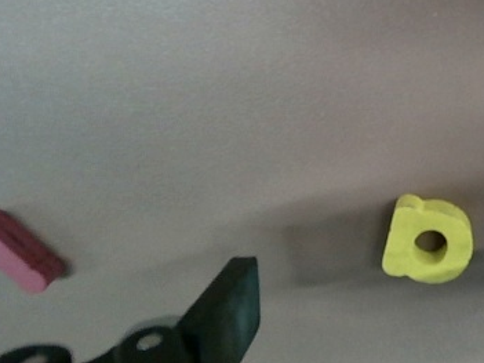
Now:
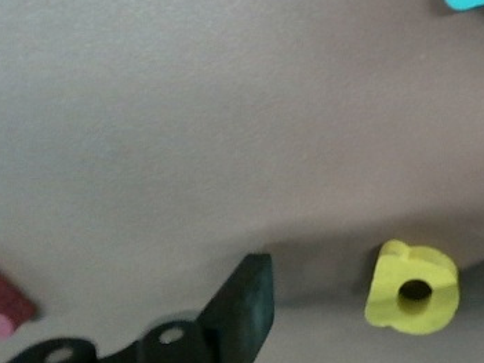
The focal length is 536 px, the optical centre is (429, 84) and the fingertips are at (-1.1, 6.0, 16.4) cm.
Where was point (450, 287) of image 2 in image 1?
[464, 238]
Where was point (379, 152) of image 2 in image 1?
[394, 109]
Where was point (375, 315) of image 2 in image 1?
[392, 265]
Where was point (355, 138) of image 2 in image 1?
[370, 96]
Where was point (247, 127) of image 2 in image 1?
[265, 87]
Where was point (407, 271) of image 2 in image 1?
[422, 223]
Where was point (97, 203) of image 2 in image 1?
[120, 164]
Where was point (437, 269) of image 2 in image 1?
[451, 221]
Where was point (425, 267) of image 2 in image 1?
[439, 218]
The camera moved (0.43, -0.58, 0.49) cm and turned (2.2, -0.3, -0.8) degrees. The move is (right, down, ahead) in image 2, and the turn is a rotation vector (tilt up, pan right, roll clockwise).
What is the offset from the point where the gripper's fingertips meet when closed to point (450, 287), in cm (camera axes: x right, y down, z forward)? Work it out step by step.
Same point in image 1: (464, 238)
Lens distortion: small
With the camera's turn undone = (464, 238) rotated by (-2.2, 0.3, 0.8) degrees = (465, 261)
Parallax in y = 261 - 287 = -26 px
Pixels from centre = 261 - 84 = 177 px
Depth = (focal length * move down - pixels from centre * move ahead) / parallax = (536 * (-0.58) - 177 * 0.49) / (-26) = (-310.88 - 86.73) / (-26) = -397.61 / (-26) = 15.3 cm
Right of the camera = (x - centre x) * depth / focal length = (450 - 429) * 15.3 / 536 = 0.6 cm
Down from the camera = (y - centre y) * depth / focal length = (287 - 84) * 15.3 / 536 = 5.8 cm
From the fingertips = (right, down, depth) - fingertips = (0.6, 5.8, 15.3) - (-1.1, 6.0, 16.4) = (1.7, -0.2, -1.1) cm
Between the fingers? yes
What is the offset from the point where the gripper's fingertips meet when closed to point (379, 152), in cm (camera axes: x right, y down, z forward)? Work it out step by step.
Same point in image 1: (394, 109)
Lens distortion: small
With the camera's turn undone = (394, 109) rotated by (-2.2, 0.3, 0.8) degrees = (396, 129)
Parallax in y = 129 - 152 = -23 px
Pixels from centre = 129 - 84 = 45 px
Depth = (focal length * move down - pixels from centre * move ahead) / parallax = (536 * (-0.58) - 45 * 0.49) / (-23) = (-310.88 - 22.05) / (-23) = -332.93 / (-23) = 14.5 cm
Right of the camera = (x - centre x) * depth / focal length = (379 - 429) * 14.5 / 536 = -1.4 cm
Down from the camera = (y - centre y) * depth / focal length = (152 - 84) * 14.5 / 536 = 1.8 cm
From the fingertips = (right, down, depth) - fingertips = (-1.4, 1.8, 14.5) - (-1.1, 6.0, 16.4) = (-0.3, -4.2, -1.9) cm
Between the fingers? no
